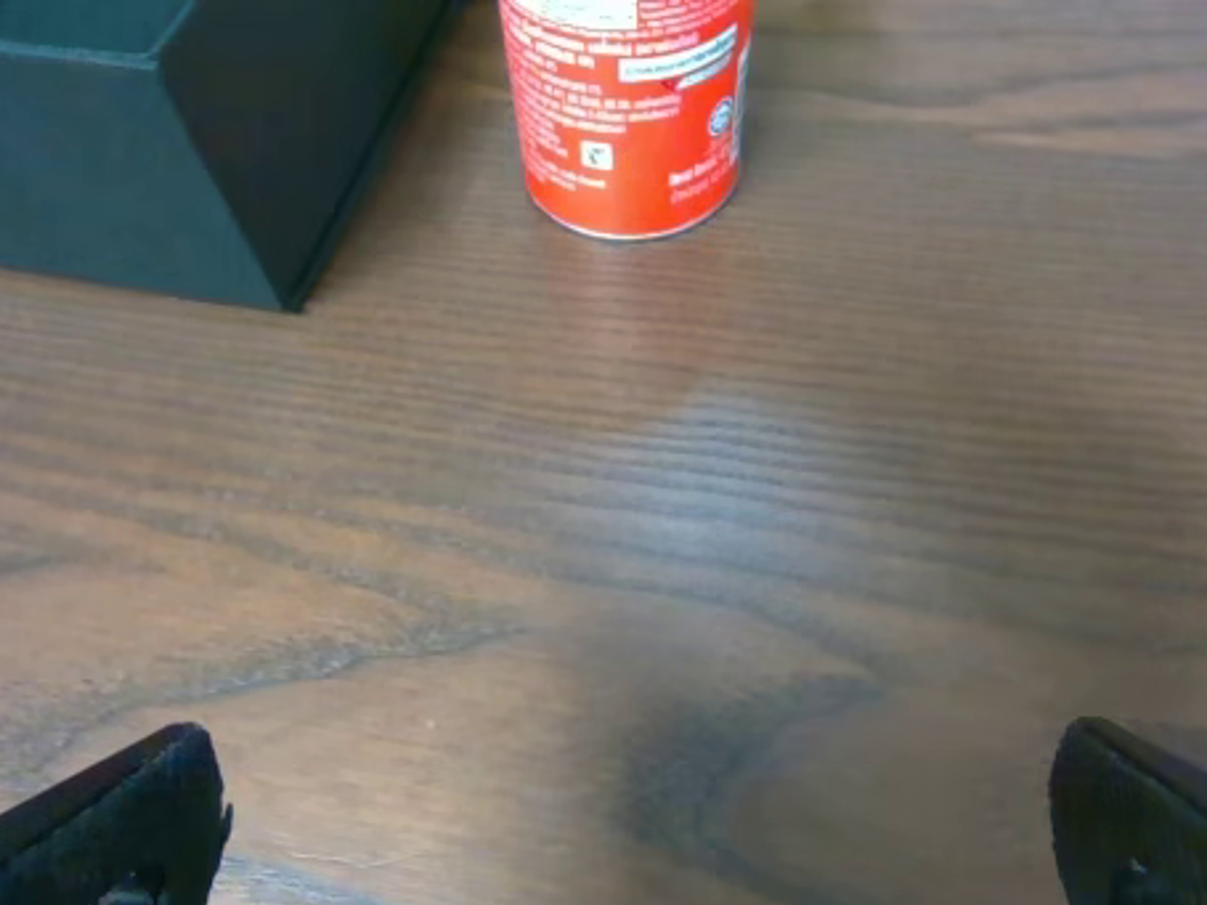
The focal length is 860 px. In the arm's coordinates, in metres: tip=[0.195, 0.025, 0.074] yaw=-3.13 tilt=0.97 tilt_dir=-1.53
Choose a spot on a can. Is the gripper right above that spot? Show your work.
Can: at (627, 67)
Going straight down, the gripper lands at: (638, 877)
Error right in the image ≈ -0.001 m
Error up in the image ≈ 0.168 m
Image right, in the arm's axes = (cos(yaw), sin(yaw)) = (cos(-3.13), sin(-3.13)) = (-1.000, -0.012)
Image up, in the arm's axes = (-sin(yaw), cos(yaw)) = (0.012, -1.000)
Move = error right × image right + error up × image up = -0.001 × (-1.000, -0.012) + 0.168 × (0.012, -1.000) = (0.003, -0.168) m
New position = tip + move = (0.195, 0.025) + (0.003, -0.168) = (0.198, -0.143) m
Length of the move = √(0.003² + (-0.168)²) = 0.168 m
Lined up (within 0.02 m)? 0.168 ≥ 0.02, so no
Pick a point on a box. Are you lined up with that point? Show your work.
Box: at (104, 141)
Going straight down, the gripper lands at: (638, 877)
Error right in the image ≈ -0.119 m
Error up in the image ≈ 0.143 m
Image right, in the arm's axes = (cos(yaw), sin(yaw)) = (cos(-3.13), sin(-3.13)) = (-1.000, -0.012)
Image up, in the arm's axes = (-sin(yaw), cos(yaw)) = (0.012, -1.000)
Move = error right × image right + error up × image up = -0.119 × (-1.000, -0.012) + 0.143 × (0.012, -1.000) = (0.121, -0.142) m
New position = tip + move = (0.195, 0.025) + (0.121, -0.142) = (0.316, -0.117) m
Length of the move = √(0.121² + (-0.142)²) = 0.187 m
Lined up (within 0.02 m)? 0.187 ≥ 0.02, so no
